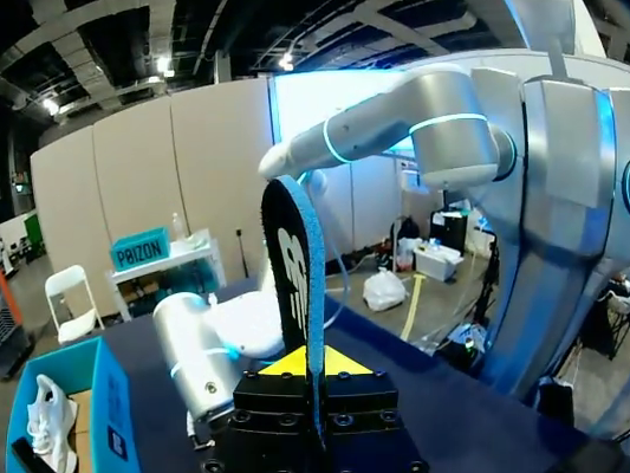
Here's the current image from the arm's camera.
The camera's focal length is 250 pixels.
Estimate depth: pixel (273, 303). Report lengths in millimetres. Around 346mm.
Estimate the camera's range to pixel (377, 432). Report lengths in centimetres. Around 6cm.
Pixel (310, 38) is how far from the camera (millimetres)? Around 5075mm.
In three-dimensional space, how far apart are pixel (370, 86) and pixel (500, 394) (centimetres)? Around 190cm.
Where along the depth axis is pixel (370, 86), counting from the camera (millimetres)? Around 1583mm.
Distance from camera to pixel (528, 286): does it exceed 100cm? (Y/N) N.
